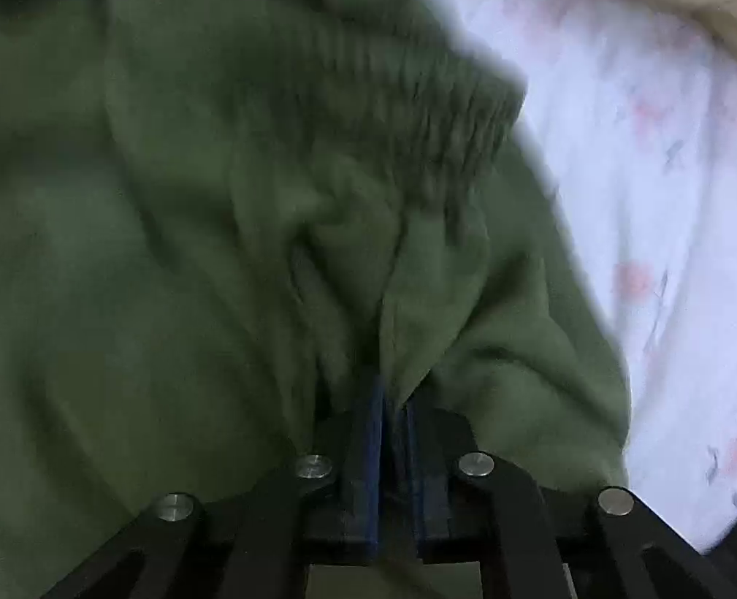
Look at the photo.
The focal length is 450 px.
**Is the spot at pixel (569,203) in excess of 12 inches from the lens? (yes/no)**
No.

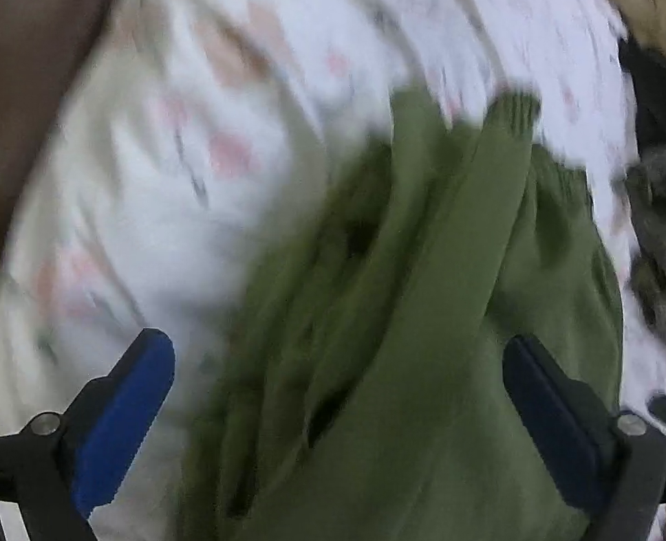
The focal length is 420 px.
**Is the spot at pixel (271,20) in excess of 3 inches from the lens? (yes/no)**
Yes.

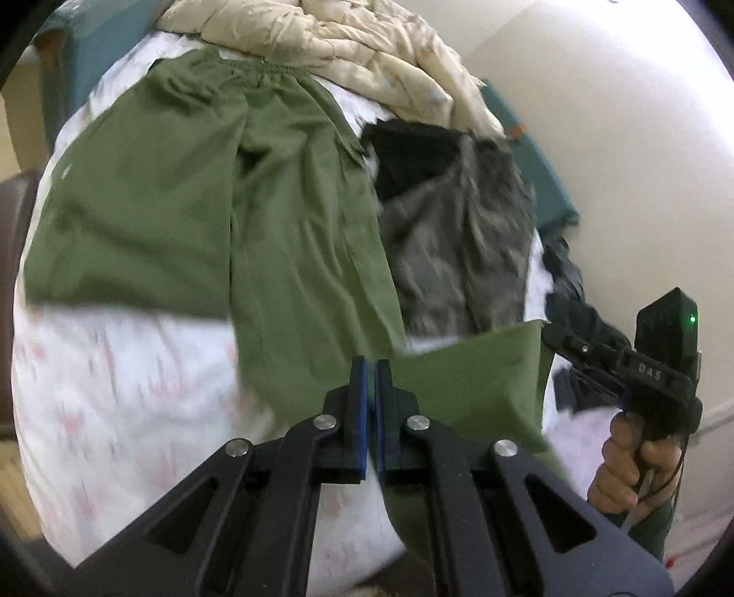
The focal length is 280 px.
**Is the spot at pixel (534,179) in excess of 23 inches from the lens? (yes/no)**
Yes.

